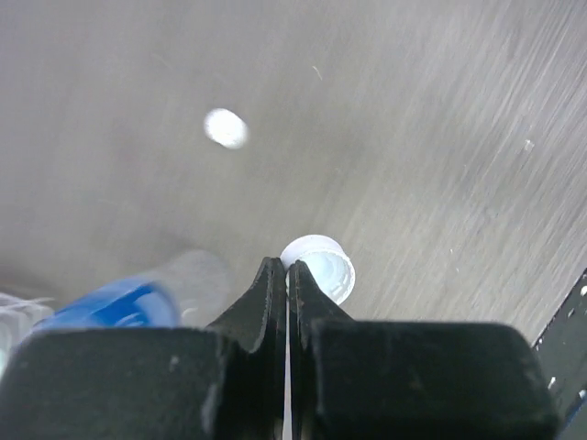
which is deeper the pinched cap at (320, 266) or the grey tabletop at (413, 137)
The grey tabletop
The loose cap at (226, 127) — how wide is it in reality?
About 3.1 cm
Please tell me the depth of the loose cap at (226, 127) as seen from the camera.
About 34.1 cm
